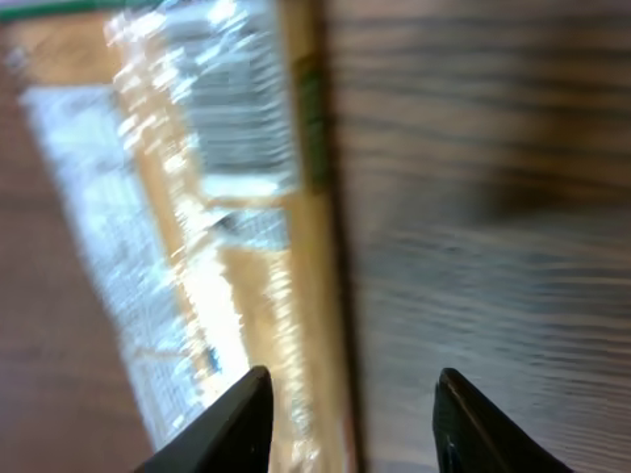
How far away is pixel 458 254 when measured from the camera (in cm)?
12.4

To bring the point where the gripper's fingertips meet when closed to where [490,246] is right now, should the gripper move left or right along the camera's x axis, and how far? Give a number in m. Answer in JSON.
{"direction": "right", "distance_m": 0.043}

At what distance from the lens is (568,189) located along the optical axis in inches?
4.09

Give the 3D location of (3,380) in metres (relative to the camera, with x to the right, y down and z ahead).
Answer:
(-0.190, 0.088, 0.277)

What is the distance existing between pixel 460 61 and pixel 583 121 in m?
0.03

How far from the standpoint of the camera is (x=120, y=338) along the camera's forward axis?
0.688 feet

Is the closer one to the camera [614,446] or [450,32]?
[450,32]

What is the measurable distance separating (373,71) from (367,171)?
0.091 feet

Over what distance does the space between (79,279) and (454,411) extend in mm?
183

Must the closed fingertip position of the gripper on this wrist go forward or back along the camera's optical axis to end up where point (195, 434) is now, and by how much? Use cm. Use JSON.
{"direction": "back", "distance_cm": 2.8}

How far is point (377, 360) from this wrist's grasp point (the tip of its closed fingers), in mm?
61

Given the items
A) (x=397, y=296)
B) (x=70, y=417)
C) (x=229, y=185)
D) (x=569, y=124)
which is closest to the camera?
(x=569, y=124)

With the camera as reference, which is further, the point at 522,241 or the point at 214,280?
the point at 214,280

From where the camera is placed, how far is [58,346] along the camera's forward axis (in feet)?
0.77

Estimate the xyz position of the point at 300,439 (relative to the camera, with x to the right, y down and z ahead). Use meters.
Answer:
(-0.005, 0.072, 0.153)

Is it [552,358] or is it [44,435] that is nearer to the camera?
[552,358]

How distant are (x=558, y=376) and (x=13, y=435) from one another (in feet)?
1.14

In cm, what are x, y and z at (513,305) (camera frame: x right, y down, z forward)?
(6.0, 2.1, 12.3)

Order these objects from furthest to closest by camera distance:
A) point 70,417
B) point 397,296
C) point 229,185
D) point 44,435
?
point 44,435 → point 70,417 → point 397,296 → point 229,185

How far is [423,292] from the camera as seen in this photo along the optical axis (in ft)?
0.44

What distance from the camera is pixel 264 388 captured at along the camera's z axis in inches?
3.57

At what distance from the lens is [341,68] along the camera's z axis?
0.12 metres

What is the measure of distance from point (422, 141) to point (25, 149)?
0.16 meters

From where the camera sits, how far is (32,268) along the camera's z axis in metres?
0.21

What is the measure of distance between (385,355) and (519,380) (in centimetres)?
4.5

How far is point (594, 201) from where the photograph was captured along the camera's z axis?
0.336 feet

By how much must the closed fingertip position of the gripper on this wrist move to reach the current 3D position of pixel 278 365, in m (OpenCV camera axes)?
(-0.020, 0.008, 0.046)
